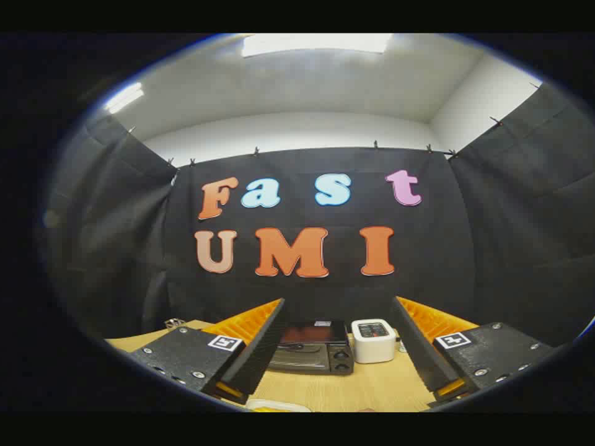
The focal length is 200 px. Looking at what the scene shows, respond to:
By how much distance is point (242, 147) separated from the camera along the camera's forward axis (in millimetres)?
1797

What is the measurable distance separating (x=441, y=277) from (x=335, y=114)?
6.705 feet

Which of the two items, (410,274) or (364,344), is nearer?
(364,344)

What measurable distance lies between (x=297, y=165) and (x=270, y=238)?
0.512 metres

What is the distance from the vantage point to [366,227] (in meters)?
0.985

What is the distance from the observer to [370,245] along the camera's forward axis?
95.5 cm

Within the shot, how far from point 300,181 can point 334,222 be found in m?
0.329

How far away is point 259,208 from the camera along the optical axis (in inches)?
44.05

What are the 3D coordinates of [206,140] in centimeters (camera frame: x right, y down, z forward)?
(-103.8, -101.0, 187.4)

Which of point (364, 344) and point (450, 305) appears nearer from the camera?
point (364, 344)

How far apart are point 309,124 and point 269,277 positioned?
5.608 feet

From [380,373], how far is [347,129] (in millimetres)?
2163

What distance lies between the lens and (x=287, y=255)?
3.330ft

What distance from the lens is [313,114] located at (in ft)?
6.258

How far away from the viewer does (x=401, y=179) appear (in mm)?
1026

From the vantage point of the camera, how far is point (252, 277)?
1.023 metres

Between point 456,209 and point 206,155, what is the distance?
216.2 cm

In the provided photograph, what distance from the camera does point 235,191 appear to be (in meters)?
1.185

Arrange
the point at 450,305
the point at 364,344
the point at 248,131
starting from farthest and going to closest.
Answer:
the point at 248,131, the point at 450,305, the point at 364,344

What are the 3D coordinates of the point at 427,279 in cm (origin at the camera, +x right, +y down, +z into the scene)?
(65.7, 33.5, 85.2)

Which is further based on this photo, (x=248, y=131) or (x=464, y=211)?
(x=248, y=131)

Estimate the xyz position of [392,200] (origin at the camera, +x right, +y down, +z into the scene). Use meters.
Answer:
(0.506, -0.146, 1.001)

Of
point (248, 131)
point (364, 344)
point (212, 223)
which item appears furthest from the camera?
point (248, 131)
